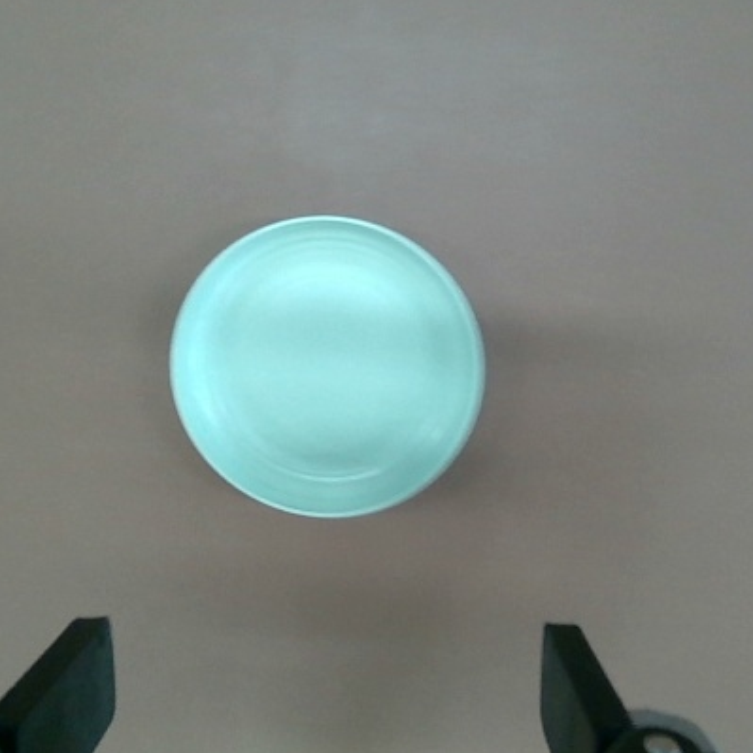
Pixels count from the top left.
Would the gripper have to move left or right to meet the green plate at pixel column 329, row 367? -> Pretty sure it's left.
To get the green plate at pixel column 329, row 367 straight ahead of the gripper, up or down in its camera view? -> Up from the camera's view.
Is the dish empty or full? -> Empty
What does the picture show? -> A round, pale turquoise plate sits on a plain grey-brown surface, with two dark gripper fingers at the bottom edge.
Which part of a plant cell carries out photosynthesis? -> The chloroplast
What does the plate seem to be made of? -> Plastic or glazed ceramic
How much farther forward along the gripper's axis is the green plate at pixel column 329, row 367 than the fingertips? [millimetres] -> 328 millimeters ahead.
